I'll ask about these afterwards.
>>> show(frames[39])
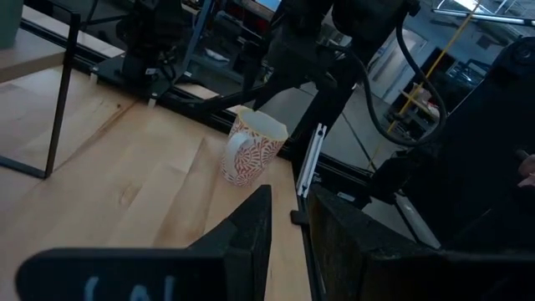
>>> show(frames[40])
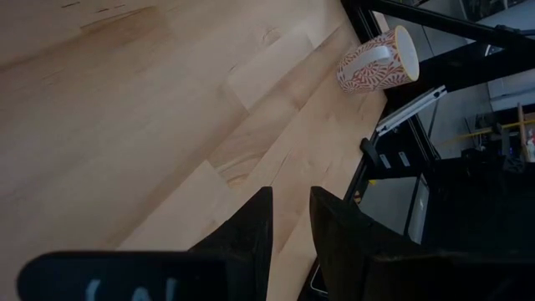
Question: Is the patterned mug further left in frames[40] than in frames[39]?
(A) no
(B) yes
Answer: A

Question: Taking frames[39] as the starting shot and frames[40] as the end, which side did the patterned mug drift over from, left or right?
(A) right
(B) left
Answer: B

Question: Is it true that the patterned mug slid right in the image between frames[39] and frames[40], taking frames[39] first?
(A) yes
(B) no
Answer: A

